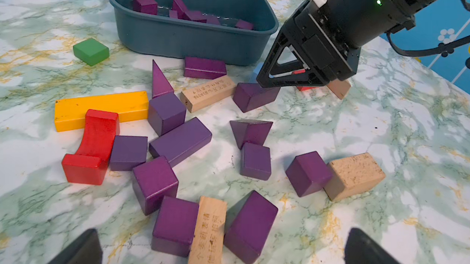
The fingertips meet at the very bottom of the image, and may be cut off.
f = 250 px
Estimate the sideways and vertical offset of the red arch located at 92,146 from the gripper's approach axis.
left 4.6 inches, down 2.1 inches

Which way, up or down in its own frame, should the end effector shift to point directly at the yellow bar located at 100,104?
down

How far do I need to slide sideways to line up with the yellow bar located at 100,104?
left 4.9 inches

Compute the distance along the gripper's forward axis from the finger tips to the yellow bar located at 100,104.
6.8 inches

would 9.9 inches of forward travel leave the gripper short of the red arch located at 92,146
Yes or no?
no

